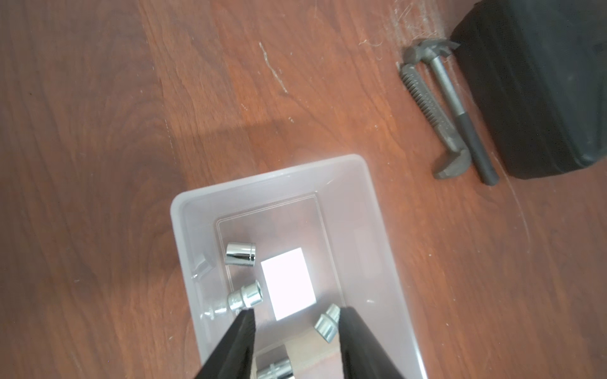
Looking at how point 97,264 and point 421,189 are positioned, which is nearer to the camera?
point 97,264

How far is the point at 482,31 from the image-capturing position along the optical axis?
8.91 inches

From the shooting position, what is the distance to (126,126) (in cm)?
17.1

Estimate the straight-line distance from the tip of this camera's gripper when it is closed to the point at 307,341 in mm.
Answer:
106

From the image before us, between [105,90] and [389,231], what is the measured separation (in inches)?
10.84

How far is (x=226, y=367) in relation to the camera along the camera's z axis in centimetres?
6.1

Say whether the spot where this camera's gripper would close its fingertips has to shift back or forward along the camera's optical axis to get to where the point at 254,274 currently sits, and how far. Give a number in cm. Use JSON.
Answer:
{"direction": "forward", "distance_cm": 7.9}

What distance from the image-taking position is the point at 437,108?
23.6 cm

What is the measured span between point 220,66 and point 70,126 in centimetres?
12.4

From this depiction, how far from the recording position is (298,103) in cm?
21.0

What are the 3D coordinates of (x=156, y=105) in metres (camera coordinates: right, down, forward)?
(-0.120, -0.069, 0.179)

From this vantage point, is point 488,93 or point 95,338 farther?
point 488,93

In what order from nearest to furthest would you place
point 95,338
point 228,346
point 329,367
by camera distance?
point 228,346
point 95,338
point 329,367

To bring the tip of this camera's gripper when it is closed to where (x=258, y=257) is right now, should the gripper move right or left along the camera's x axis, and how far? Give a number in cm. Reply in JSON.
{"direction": "left", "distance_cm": 3.4}

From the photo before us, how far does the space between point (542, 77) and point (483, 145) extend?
73 millimetres

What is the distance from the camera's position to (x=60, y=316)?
14.4cm

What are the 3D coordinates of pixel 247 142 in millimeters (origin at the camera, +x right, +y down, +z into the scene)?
(-47, -42, 191)

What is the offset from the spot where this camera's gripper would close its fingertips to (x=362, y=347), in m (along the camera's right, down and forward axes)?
(0.020, -0.004, -0.027)

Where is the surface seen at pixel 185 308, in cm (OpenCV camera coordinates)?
(-8.7, 8.1, 16.1)

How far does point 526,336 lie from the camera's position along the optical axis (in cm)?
23.0

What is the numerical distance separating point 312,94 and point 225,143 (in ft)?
0.323

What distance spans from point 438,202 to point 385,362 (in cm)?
21.1

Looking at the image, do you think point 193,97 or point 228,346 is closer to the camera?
point 228,346

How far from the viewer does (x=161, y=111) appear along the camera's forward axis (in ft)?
0.587

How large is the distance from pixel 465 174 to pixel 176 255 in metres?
0.301

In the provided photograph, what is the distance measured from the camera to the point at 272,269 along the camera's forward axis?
178 mm

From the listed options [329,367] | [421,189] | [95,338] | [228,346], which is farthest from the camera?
[421,189]
